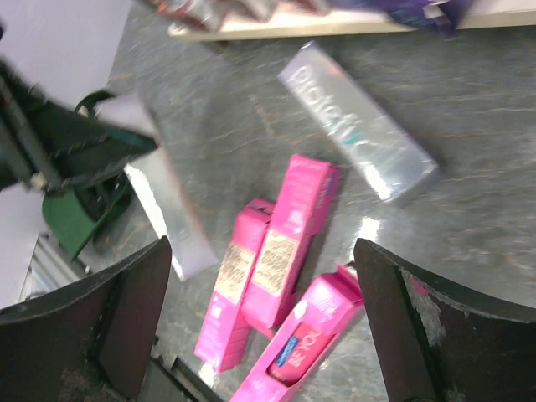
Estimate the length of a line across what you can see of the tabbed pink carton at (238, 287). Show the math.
True size ≈ 17.7 cm
Edge pixels: (214, 367), (265, 201)
Size in the image = sqrt((265 - 214)^2 + (367 - 201)^2) = 174 px
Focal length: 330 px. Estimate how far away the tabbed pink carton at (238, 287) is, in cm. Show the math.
Depth = focal length * true size / size in the image = 330 * 17.7 / 174 = 33.6 cm
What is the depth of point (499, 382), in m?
0.06
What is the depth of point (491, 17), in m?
0.20
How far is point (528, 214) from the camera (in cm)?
23.0
